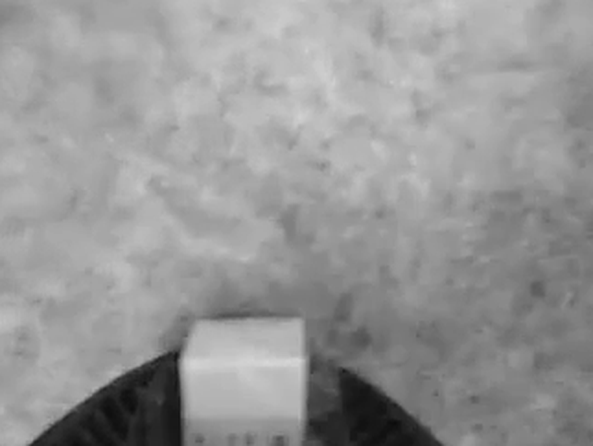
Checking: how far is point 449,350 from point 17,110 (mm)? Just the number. 71
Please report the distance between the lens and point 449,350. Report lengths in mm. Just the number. 123
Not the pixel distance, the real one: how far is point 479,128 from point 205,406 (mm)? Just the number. 53
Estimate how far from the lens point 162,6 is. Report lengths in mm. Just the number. 112
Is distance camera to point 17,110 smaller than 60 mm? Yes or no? no
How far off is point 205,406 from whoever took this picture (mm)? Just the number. 109
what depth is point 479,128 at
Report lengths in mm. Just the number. 116
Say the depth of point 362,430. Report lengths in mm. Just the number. 110
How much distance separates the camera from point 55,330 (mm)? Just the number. 120
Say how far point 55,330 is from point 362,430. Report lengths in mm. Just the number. 47
